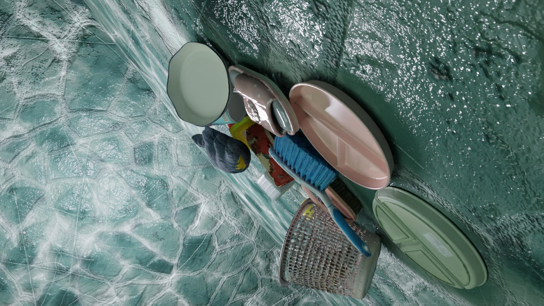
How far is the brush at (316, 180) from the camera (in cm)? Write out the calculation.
Opposite edges: (270, 147), (370, 255)
True span across the view ~ 30.8 cm
Span in pixels = sqrt((370 - 270)**2 + (255 - 147)**2) = 147 px
Focal length ~ 390 px
Distance = focal length * true span / span in pixels = 390 * 30.8 / 147 = 81.7 cm
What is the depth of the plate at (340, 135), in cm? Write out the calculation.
Opposite edges: (292, 86), (389, 184)
True span across the view ~ 23.4 cm
Span in pixels = sqrt((389 - 292)**2 + (184 - 86)**2) = 138 px
Distance = focal length * true span / span in pixels = 390 * 23.4 / 138 = 66.1 cm
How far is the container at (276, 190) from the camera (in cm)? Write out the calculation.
Opposite edges: (272, 199), (293, 181)
True span across the view ~ 8.4 cm
Span in pixels = sqrt((293 - 272)**2 + (199 - 181)**2) = 28 px
Distance = focal length * true span / span in pixels = 390 * 8.4 / 28 = 117.0 cm
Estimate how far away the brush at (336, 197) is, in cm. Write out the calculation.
Opposite edges: (302, 186), (362, 207)
True span across the view ~ 14.3 cm
Span in pixels = sqrt((362 - 302)**2 + (207 - 186)**2) = 64 px
Distance = focal length * true span / span in pixels = 390 * 14.3 / 64 = 87.1 cm
